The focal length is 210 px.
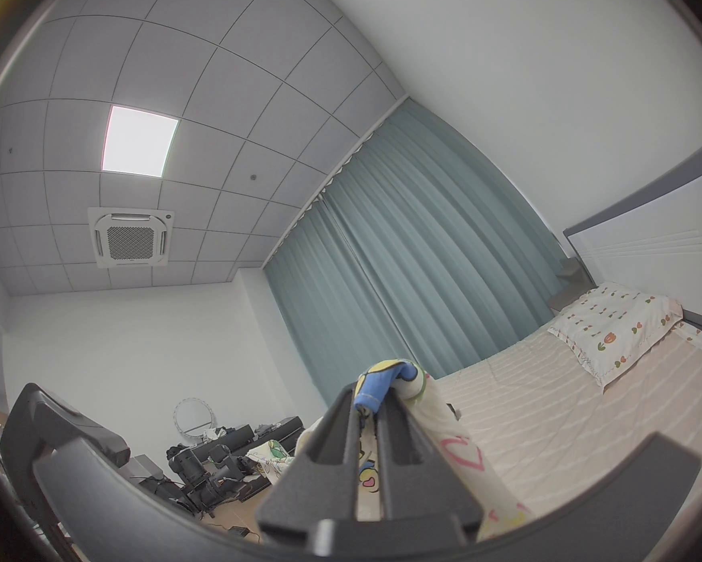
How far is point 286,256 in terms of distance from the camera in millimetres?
3060

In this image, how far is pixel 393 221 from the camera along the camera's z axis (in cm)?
199.3

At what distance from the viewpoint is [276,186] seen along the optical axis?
7.204ft

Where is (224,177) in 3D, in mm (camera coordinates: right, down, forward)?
(-1267, -1011, 1735)

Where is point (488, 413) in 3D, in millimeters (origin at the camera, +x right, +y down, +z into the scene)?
(599, 592, 704)

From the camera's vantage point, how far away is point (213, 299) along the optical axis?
2.932 meters

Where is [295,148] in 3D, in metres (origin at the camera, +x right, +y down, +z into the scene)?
(-0.584, -1.350, 1.867)

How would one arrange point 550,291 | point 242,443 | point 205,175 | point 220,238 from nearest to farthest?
point 550,291 → point 205,175 → point 242,443 → point 220,238

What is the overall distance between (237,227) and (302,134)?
139.3 cm

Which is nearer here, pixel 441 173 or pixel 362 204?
pixel 441 173

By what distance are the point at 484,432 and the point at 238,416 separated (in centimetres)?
282.0

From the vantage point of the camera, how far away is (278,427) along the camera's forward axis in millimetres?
2207

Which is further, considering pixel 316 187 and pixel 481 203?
pixel 316 187

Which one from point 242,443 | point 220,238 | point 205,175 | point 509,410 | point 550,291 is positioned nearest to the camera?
point 509,410

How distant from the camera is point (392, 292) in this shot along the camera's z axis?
205.3 centimetres

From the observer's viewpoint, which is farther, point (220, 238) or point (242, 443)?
point (220, 238)

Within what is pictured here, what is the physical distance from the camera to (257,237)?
277.3 cm

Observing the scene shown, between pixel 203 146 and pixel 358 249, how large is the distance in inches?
71.65

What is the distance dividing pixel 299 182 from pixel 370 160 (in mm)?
871

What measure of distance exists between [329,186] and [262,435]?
3.200 meters

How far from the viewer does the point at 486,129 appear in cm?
100.0

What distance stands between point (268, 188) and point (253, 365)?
241.0cm

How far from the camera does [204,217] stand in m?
1.999
